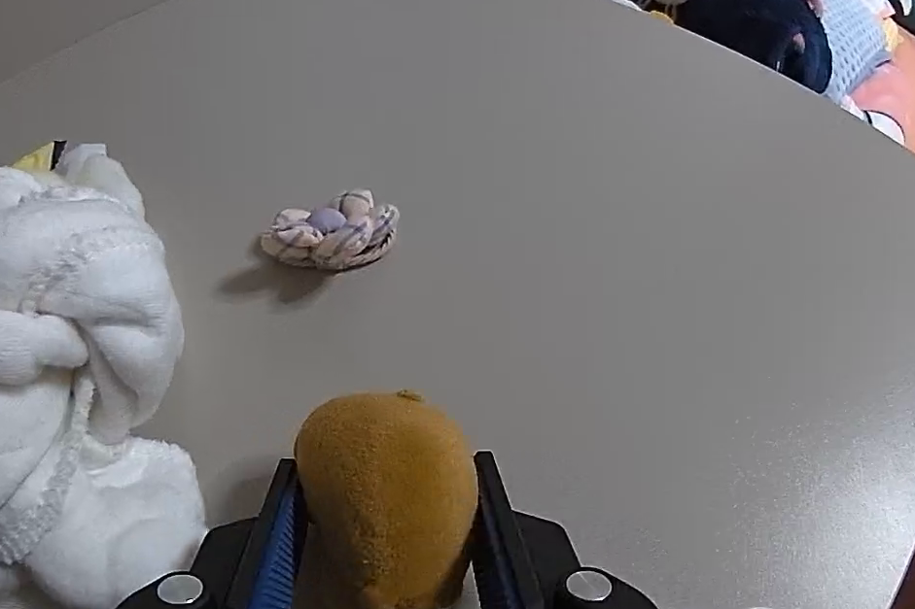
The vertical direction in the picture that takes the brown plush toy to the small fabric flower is up.
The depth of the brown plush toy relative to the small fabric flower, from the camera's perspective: closer.
